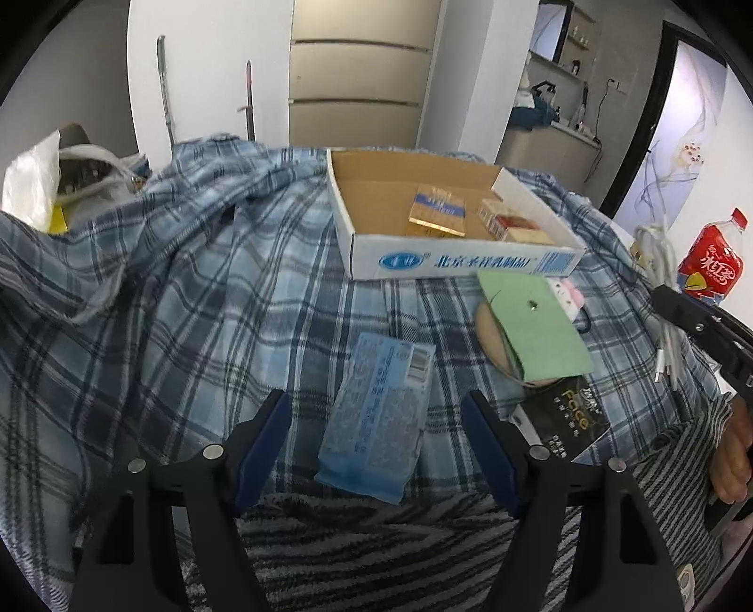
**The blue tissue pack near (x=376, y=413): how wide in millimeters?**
Around 43 millimeters

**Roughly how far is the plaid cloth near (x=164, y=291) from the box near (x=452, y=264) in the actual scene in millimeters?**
Around 216 millimeters

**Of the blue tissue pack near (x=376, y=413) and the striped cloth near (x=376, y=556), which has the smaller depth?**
The striped cloth

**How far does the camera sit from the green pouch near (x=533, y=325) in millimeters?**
Around 174 millimeters

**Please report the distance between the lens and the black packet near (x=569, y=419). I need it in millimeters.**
Around 135 millimeters

